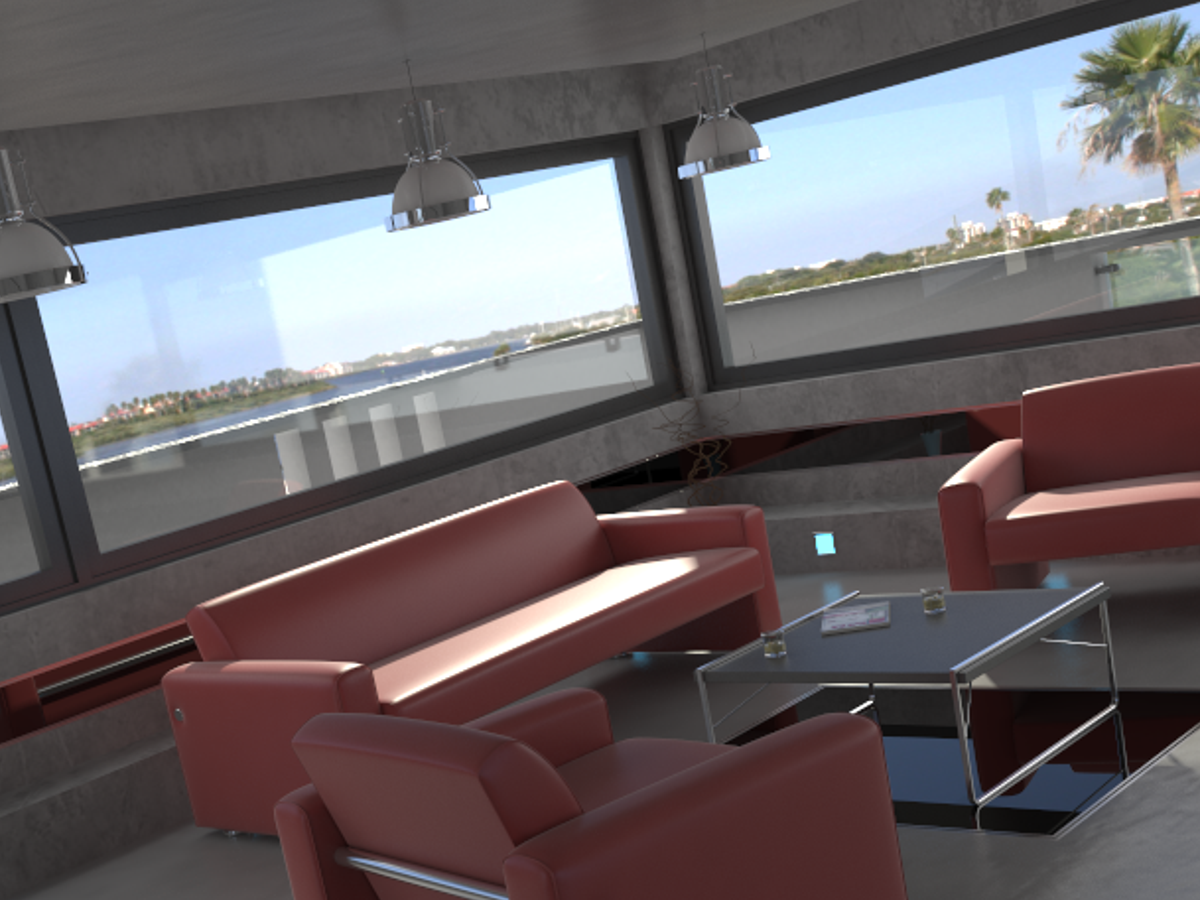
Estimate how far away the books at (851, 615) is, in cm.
613.3
